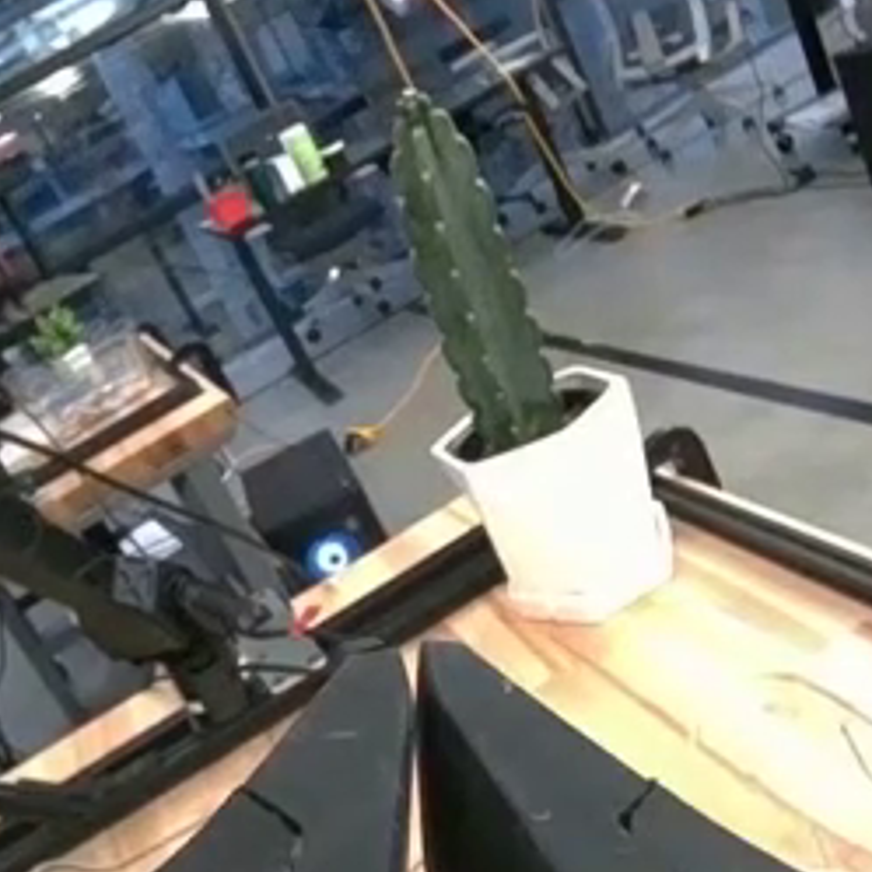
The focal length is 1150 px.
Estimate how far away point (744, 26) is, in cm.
476.4
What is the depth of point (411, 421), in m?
3.769
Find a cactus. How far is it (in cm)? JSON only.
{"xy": [464, 267], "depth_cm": 73.1}
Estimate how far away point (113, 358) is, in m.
2.495
